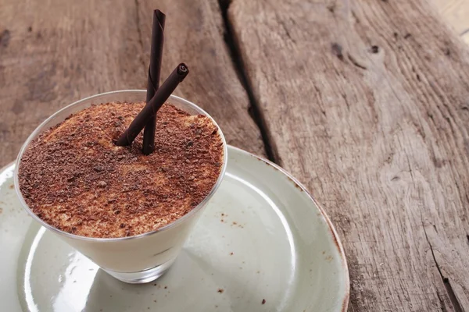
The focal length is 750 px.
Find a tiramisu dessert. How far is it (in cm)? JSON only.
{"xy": [119, 172], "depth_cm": 35.4}
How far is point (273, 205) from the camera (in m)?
0.418
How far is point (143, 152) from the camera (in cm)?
36.6
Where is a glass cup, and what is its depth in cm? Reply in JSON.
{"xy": [136, 247], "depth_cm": 34.4}
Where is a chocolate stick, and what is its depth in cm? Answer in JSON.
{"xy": [154, 78], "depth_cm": 35.3}
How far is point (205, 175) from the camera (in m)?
0.358
